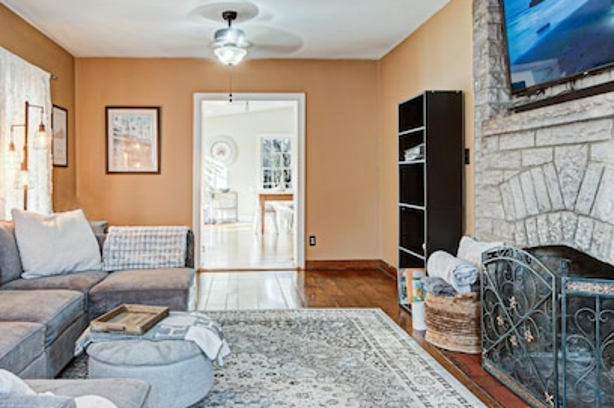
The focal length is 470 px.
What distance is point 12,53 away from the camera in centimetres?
383

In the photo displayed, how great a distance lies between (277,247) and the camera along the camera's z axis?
302 inches

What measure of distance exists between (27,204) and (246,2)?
8.70ft

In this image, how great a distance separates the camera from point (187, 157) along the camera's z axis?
5713 mm

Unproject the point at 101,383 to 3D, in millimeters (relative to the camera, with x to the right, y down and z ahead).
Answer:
(-729, 631, 1651)

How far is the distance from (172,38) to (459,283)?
3614 millimetres

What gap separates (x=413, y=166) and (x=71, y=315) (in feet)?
11.1

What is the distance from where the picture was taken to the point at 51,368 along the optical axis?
2531 mm

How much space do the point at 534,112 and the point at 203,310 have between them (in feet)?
9.62

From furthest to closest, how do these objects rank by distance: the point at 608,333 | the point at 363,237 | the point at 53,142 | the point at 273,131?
the point at 273,131
the point at 363,237
the point at 53,142
the point at 608,333

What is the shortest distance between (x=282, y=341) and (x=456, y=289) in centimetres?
124

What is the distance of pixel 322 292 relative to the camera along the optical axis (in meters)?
4.86

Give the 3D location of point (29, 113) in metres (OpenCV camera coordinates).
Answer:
(-2.55, -0.83, 4.05)

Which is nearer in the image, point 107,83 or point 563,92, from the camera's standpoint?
point 563,92

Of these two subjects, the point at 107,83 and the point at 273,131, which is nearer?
the point at 107,83

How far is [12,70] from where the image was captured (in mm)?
3711

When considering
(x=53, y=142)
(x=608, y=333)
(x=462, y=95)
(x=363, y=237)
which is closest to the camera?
(x=608, y=333)

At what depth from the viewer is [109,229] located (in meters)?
3.87

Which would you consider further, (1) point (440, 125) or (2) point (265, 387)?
(1) point (440, 125)

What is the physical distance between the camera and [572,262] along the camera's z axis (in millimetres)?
3138

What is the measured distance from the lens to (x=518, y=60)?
10.7 feet

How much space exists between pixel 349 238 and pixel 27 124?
3869mm

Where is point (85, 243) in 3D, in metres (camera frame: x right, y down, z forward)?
(-1.72, 0.30, 3.53)
